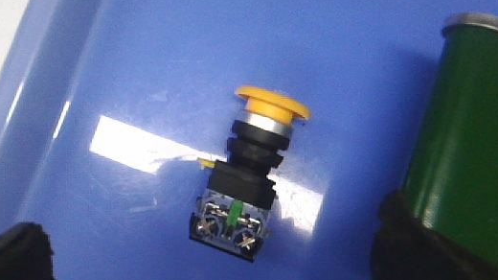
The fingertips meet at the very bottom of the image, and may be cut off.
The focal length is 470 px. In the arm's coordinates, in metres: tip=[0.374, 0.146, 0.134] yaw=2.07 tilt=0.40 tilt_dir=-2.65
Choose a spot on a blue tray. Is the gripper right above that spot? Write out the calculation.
Blue tray: at (144, 29)
Spot straight below the gripper: (204, 225)
Error right in the image ~ -0.034 m
Error up in the image ~ 0.097 m
Image right, in the arm's axes = (cos(yaw), sin(yaw)) = (cos(2.07), sin(2.07)) = (-0.479, 0.878)
Image up, in the arm's axes = (-sin(yaw), cos(yaw)) = (-0.878, -0.479)
Move = error right * image right + error up * image up = -0.034 * (-0.479, 0.878) + 0.097 * (-0.878, -0.479) = (-0.069, -0.076) m
New position = tip + move = (0.374, 0.146) + (-0.069, -0.076) = (0.305, 0.070) m
Distance to move = sqrt((-0.069)**2 + (-0.076)**2) = 0.103 m
Lined up (within 0.02 m)? 0.103 >= 0.02, so no
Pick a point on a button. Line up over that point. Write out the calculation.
Button: at (250, 169)
Spot straight below the gripper: (204, 225)
Error right in the image ~ 0.020 m
Error up in the image ~ 0.027 m
Image right, in the arm's axes = (cos(yaw), sin(yaw)) = (cos(2.07), sin(2.07)) = (-0.479, 0.878)
Image up, in the arm's axes = (-sin(yaw), cos(yaw)) = (-0.878, -0.479)
Move = error right * image right + error up * image up = 0.020 * (-0.479, 0.878) + 0.027 * (-0.878, -0.479) = (-0.033, 0.005) m
New position = tip + move = (0.374, 0.146) + (-0.033, 0.005) = (0.341, 0.151) m
Distance to move = sqrt((-0.033)**2 + 0.005**2) = 0.033 m
Already lined up (within 0.02 m)? 0.033 >= 0.02, so no
